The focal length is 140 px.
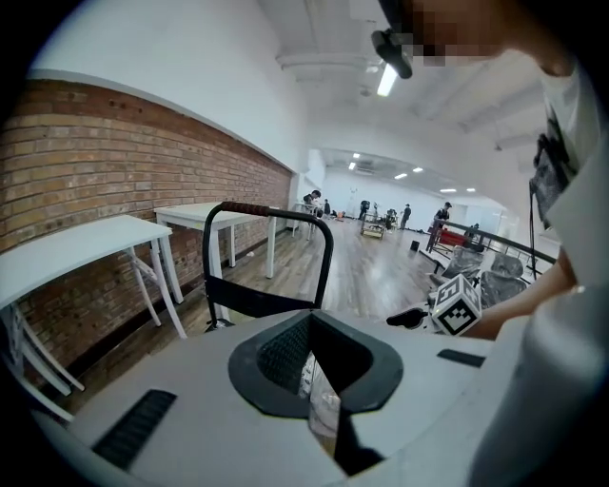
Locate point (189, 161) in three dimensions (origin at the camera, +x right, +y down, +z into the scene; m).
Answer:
(-0.883, -0.608, 0.823)

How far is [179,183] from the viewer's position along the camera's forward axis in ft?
2.604

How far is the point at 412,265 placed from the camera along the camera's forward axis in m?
2.313

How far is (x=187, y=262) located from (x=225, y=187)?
78.5cm

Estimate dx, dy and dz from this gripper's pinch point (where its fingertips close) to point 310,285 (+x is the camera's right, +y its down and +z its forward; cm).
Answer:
(3.2, 41.0, 135.3)

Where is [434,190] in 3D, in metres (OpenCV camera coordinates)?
(4.551, -1.822, 3.982)

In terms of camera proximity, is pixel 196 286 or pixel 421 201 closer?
pixel 196 286

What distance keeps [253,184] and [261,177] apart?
211mm

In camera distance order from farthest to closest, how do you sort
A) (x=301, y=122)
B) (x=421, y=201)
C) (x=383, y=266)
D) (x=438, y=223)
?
(x=421, y=201) → (x=438, y=223) → (x=301, y=122) → (x=383, y=266)

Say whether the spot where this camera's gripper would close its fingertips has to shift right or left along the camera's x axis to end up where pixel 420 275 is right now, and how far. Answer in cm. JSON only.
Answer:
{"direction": "right", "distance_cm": 184.0}

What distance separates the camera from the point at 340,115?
2.581m

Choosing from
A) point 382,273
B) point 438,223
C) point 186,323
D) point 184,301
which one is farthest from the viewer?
point 438,223

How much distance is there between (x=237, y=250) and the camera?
169.7 centimetres

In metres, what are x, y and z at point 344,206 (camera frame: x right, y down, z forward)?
(1.366, -1.249, 4.993)

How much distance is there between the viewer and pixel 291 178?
3091 millimetres

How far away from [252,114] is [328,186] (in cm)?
410.8

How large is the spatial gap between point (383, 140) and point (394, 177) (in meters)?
2.255

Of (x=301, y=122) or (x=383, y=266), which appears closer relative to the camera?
(x=383, y=266)

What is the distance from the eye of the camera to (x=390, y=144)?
8.318 ft

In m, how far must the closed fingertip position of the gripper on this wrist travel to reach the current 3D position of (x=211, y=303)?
0.685

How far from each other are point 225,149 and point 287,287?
4.856ft

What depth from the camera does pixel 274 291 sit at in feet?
4.232

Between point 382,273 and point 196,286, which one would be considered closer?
point 196,286

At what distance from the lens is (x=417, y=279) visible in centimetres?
183.6

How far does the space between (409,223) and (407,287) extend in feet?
13.093

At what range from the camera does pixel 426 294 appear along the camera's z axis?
57.57 inches

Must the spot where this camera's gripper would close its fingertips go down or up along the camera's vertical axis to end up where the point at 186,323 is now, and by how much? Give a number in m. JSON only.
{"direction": "down", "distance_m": 0.521}
